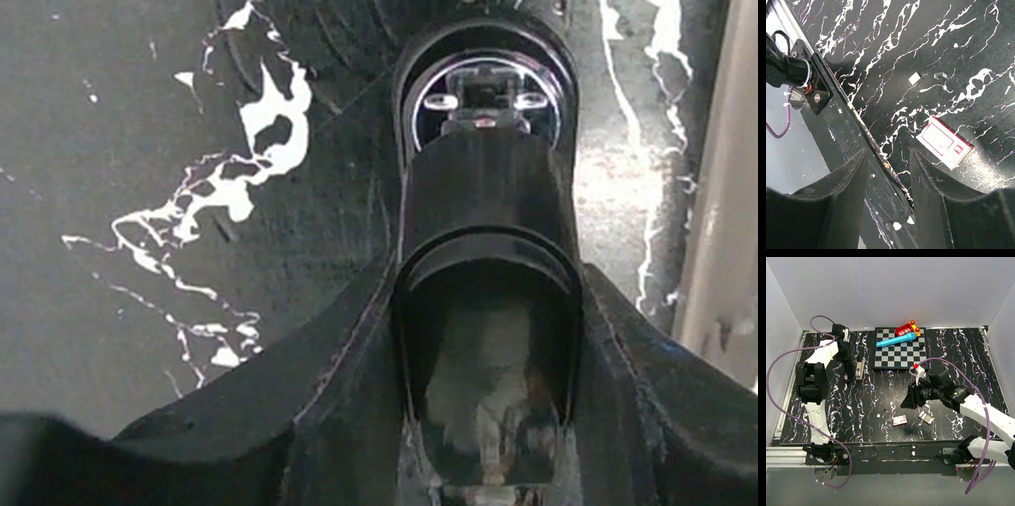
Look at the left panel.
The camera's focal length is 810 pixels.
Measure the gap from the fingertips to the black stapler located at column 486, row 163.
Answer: 2.5 cm.
